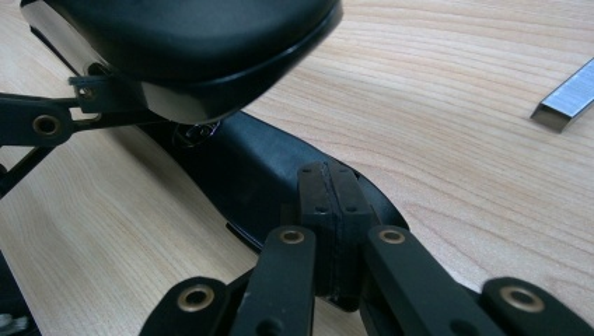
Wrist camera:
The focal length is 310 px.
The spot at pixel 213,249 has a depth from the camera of 132 millimeters.
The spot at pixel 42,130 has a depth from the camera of 74 millimeters.
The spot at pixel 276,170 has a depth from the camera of 124 millimeters.
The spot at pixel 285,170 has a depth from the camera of 123 millimeters.
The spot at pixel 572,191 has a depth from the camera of 111 millimeters.
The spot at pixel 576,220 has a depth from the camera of 106 millimeters.
